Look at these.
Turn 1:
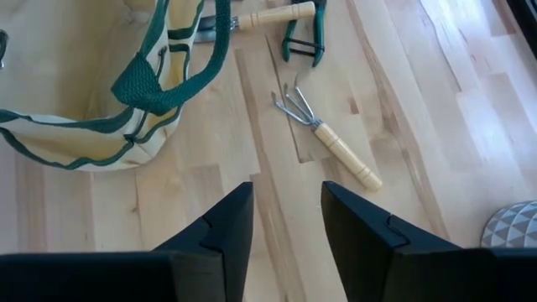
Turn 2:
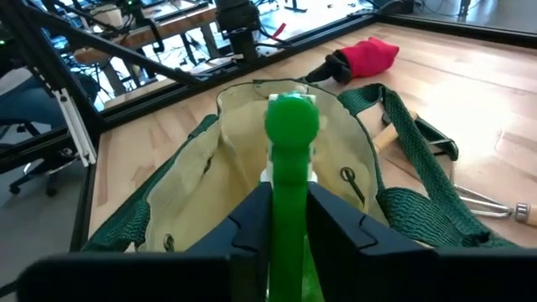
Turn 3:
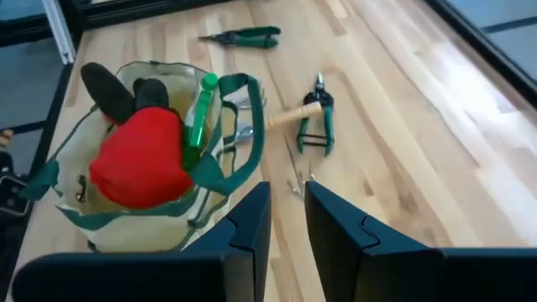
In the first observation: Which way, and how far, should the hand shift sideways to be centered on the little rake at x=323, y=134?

Right by 5.2 cm

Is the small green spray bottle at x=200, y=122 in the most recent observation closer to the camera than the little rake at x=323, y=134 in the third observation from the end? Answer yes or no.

Yes

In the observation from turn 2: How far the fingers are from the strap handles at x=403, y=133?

11.4 cm

